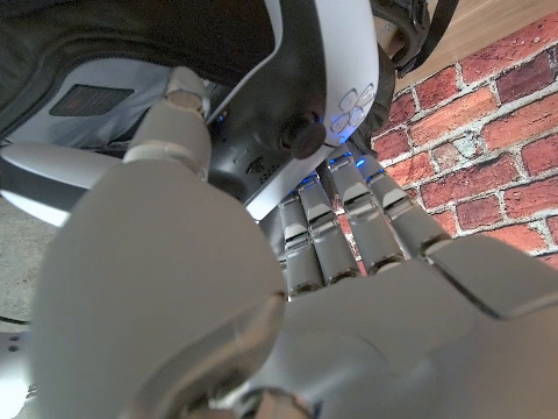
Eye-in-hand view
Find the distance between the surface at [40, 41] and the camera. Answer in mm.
159 mm or so.
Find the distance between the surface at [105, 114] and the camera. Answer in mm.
292 mm or so.
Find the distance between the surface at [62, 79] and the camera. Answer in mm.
177 mm or so.
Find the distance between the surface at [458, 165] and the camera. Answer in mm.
541 mm or so.
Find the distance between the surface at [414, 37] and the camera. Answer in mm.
309 mm or so.
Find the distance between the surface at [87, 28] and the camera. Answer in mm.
150 mm or so.
